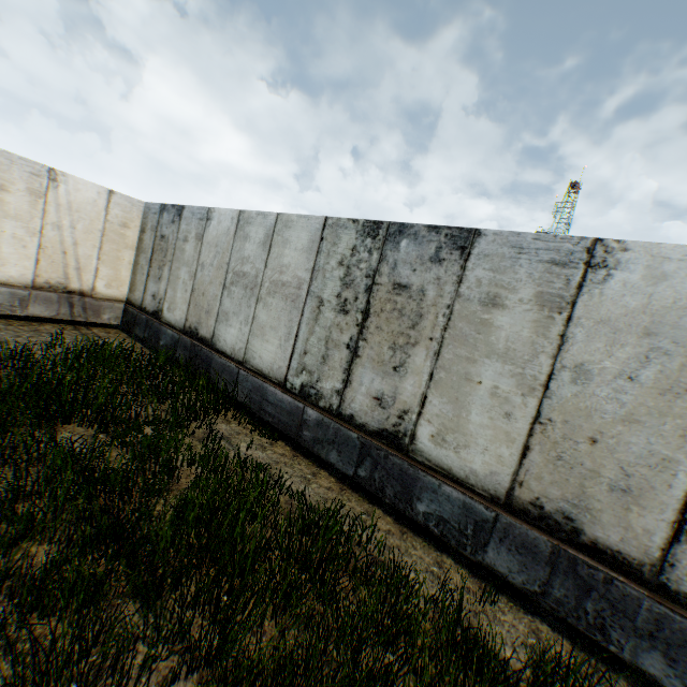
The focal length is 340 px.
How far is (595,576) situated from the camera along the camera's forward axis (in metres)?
3.19

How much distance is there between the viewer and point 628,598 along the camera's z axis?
304 cm

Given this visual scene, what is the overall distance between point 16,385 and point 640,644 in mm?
7916

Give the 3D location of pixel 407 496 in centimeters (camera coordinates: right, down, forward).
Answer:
(81, 194, 436)

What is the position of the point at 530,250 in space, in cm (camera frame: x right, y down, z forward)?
(204, -101, 373)

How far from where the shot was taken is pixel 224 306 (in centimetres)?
712

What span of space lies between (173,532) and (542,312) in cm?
405

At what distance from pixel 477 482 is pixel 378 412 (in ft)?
4.84

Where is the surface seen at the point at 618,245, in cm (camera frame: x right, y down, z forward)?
(263, -94, 328)

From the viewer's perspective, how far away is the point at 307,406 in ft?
18.0

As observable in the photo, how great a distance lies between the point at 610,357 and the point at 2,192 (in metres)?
11.6

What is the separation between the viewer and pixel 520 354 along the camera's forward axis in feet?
12.2

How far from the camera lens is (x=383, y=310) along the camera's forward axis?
4.80 metres

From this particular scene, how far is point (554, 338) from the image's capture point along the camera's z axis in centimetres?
354

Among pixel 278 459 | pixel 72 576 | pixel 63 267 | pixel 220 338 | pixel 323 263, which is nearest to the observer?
pixel 72 576

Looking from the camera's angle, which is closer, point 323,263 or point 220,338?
point 323,263

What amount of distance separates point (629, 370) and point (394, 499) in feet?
9.71

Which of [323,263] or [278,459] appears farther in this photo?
[323,263]

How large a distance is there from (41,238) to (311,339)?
7.80 metres

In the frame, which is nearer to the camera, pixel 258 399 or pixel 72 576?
pixel 72 576

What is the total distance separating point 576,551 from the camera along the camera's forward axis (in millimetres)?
3311

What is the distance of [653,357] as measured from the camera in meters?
3.08

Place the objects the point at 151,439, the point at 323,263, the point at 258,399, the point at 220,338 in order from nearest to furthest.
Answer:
the point at 151,439 → the point at 323,263 → the point at 258,399 → the point at 220,338
